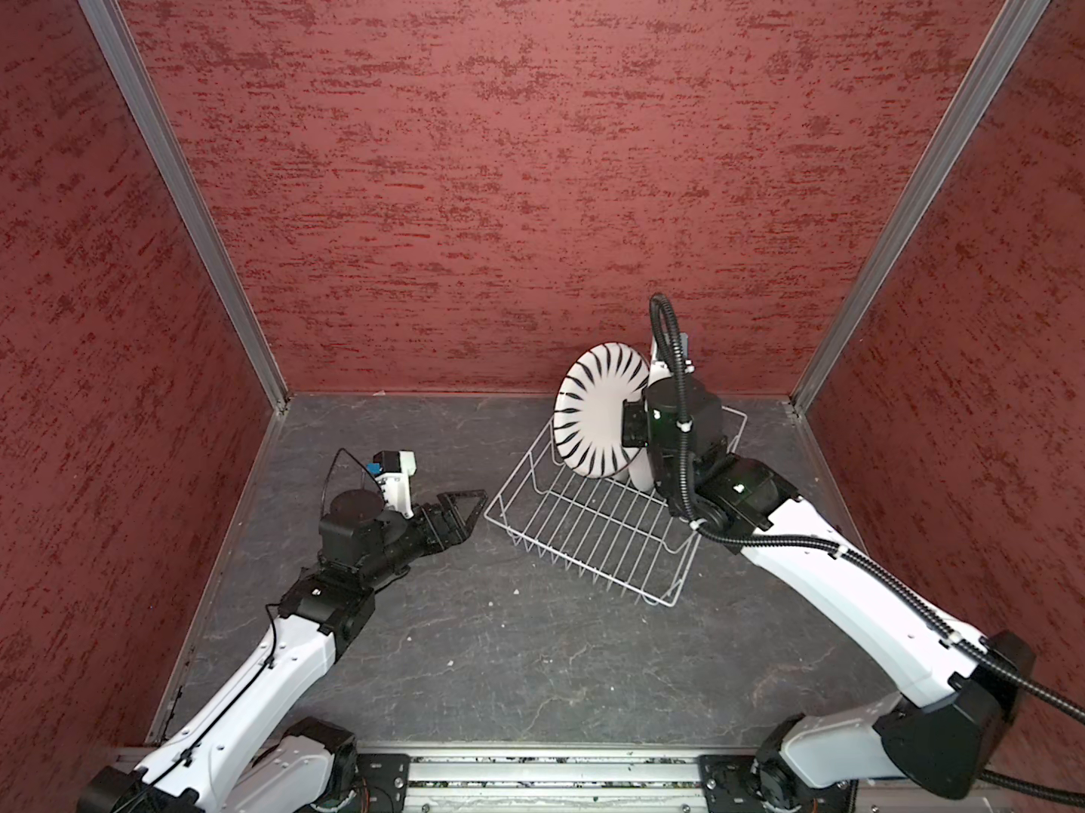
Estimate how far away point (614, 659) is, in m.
0.87
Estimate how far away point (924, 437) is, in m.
0.91
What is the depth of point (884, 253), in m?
0.99
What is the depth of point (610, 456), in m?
0.79
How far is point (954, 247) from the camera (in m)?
0.86
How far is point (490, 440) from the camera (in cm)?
117.5
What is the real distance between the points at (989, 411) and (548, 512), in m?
0.69
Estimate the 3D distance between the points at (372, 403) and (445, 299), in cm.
31.7
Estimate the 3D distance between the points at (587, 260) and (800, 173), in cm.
37.1
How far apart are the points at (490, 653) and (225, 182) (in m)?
0.89
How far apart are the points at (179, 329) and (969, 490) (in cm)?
127.3
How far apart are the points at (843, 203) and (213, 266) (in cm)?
112.7
